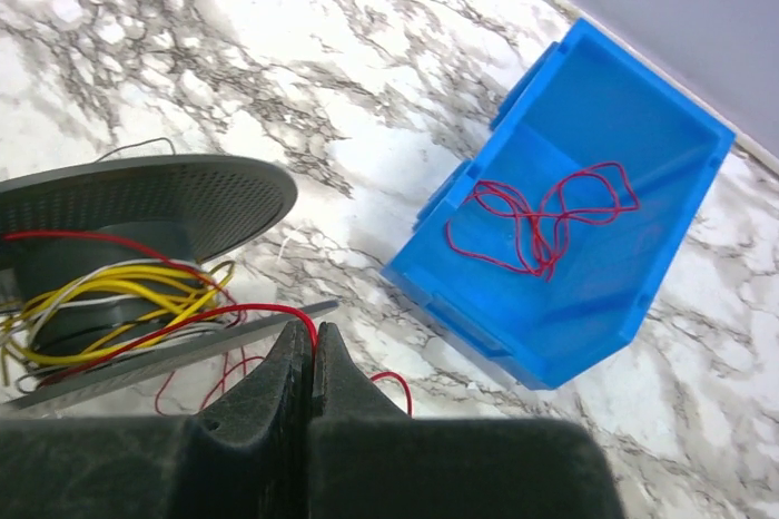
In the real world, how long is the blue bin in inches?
9.9 inches.
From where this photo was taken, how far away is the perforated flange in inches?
8.4 inches.
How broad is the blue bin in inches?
5.9 inches.
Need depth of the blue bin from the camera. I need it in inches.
16.3 inches.
